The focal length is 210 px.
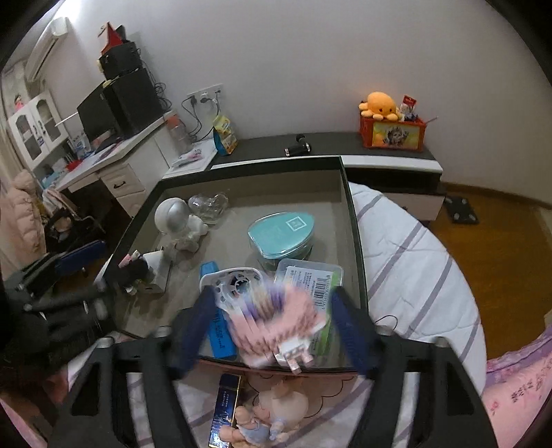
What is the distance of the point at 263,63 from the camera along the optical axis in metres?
0.827

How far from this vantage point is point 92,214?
1392 mm

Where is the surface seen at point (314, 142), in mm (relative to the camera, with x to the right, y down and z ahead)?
(223, -484, 1008)

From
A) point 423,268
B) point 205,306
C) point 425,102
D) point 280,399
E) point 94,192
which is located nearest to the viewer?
point 205,306

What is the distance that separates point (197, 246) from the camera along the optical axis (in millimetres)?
257

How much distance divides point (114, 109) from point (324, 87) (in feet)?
3.697

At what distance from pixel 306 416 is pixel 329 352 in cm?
6.0

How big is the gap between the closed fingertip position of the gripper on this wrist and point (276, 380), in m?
0.088

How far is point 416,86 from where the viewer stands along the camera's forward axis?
718mm

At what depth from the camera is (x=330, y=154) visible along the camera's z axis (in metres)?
0.910

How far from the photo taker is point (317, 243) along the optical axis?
9.08 inches

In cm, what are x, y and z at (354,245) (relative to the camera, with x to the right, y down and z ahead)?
(6.9, 0.8, 16.7)

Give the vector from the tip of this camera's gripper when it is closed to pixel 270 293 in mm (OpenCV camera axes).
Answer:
(-2, 1, 7)

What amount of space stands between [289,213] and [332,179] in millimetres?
83

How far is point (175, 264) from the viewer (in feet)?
0.825

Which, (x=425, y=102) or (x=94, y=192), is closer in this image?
(x=425, y=102)

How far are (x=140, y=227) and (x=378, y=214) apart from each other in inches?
12.56

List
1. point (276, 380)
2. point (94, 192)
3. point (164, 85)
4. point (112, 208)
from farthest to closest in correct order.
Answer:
point (112, 208)
point (94, 192)
point (164, 85)
point (276, 380)

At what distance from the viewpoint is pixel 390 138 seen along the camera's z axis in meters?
0.828

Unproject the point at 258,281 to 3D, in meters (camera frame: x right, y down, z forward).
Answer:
(-0.010, 0.037, 0.171)

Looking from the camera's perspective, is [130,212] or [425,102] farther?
[130,212]

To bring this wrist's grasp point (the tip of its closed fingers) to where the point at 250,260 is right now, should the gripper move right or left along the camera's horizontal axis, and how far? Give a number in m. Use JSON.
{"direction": "left", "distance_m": 0.025}

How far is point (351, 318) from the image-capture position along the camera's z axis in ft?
0.258

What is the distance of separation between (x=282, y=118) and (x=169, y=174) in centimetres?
71.0

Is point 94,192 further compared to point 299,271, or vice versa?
point 94,192

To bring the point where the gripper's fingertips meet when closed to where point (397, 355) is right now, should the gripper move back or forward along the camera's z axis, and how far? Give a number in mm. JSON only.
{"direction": "back", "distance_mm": 74}

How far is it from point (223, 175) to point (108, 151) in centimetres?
115.8
